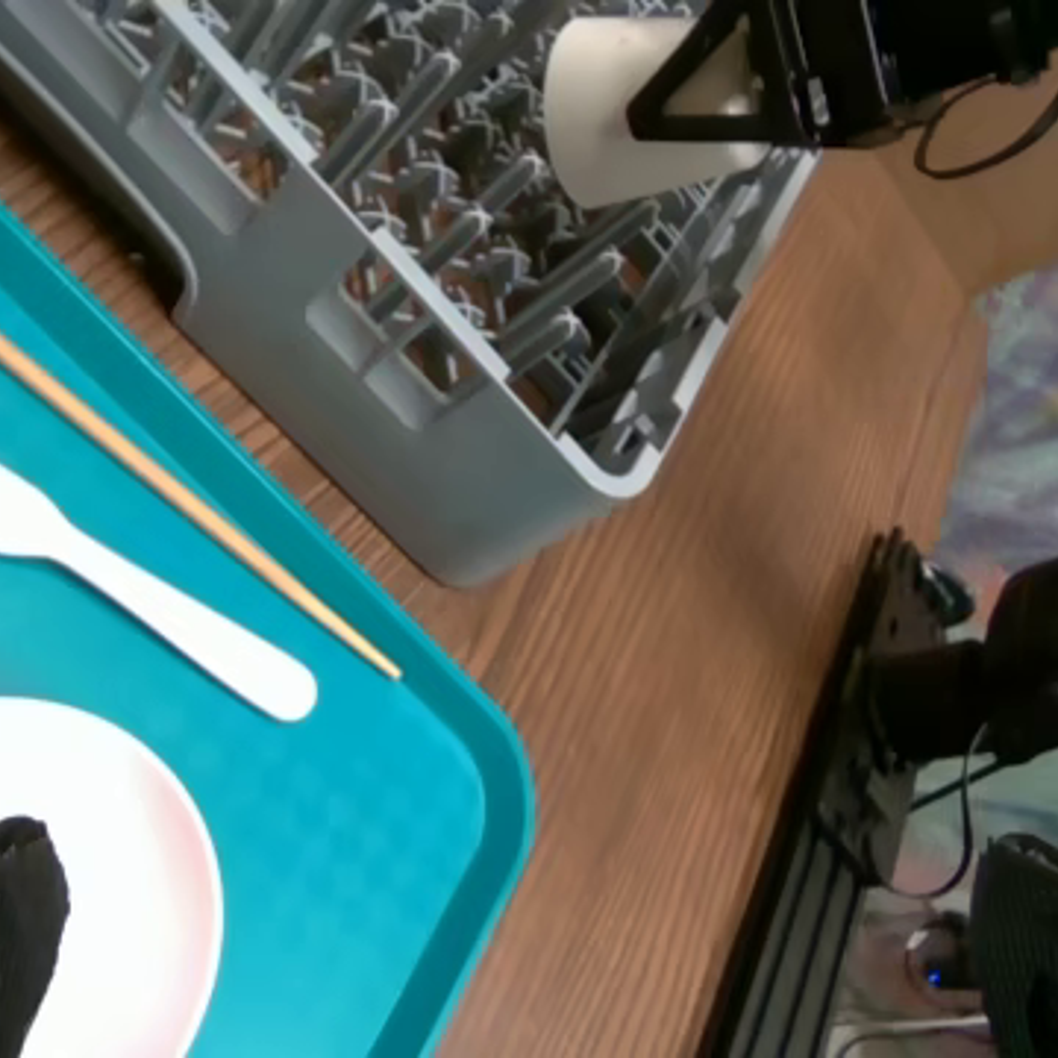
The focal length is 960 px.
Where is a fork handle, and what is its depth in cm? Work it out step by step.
Pixel: (245, 662)
Edge pixels: (58, 553), (310, 704)
Size in the image = √((310 − 58)² + (704 − 553)²) = 294 px
Actual size ≈ 10.1 cm
Depth = focal length × actual size ÷ size in the image = 960 × 10.1 ÷ 294 = 33.0 cm
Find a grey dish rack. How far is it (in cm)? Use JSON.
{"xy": [227, 148], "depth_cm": 32.3}
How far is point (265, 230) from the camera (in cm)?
33.0
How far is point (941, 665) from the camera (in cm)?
51.6
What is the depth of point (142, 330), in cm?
36.6
